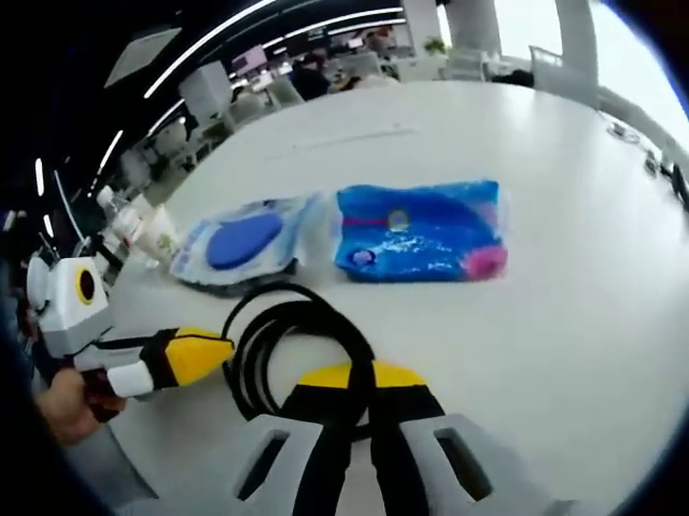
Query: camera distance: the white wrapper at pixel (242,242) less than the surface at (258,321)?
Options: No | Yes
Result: No
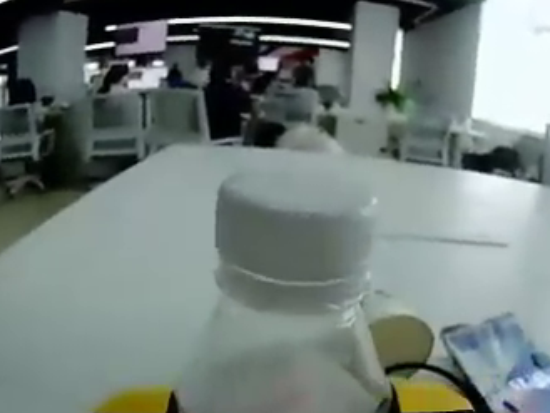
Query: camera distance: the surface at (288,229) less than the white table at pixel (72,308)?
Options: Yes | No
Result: Yes
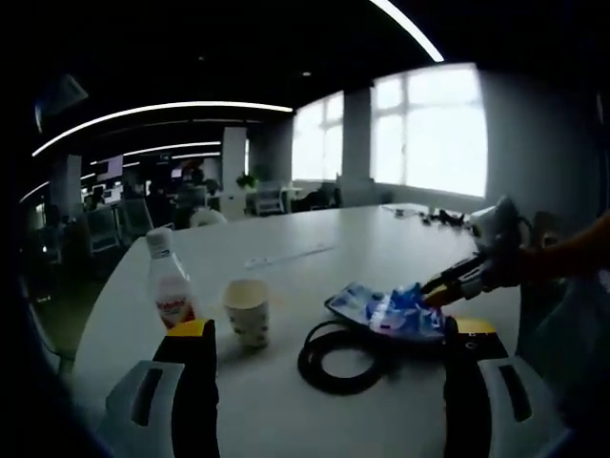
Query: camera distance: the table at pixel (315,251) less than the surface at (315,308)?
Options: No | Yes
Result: No
